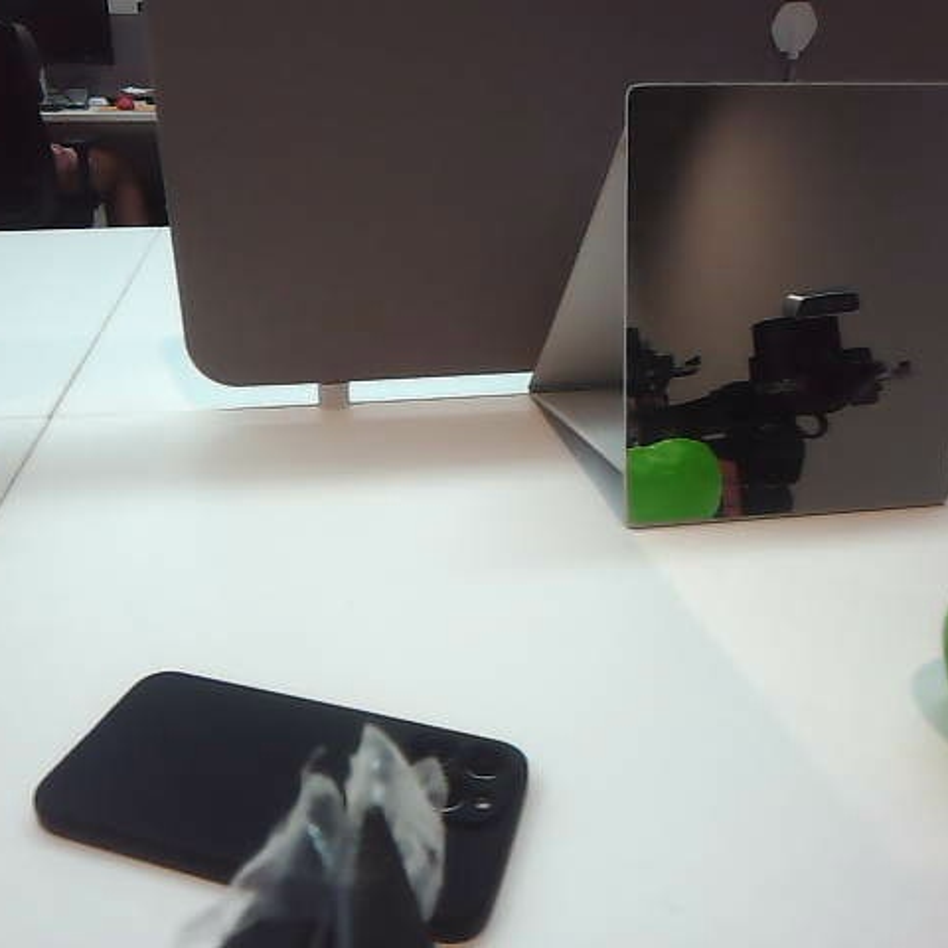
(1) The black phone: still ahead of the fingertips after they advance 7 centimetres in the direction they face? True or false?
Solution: True
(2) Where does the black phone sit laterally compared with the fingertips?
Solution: Left: 7.9 centimetres
